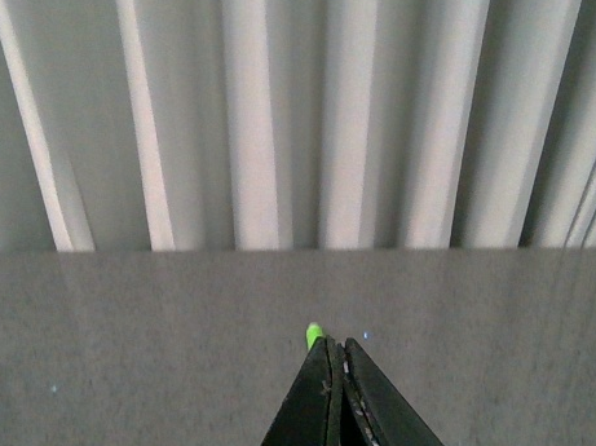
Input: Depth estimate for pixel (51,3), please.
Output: 52.4 cm
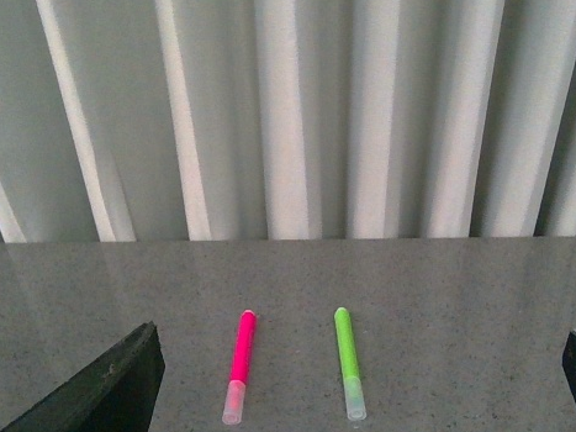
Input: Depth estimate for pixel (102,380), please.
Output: 8.1 cm
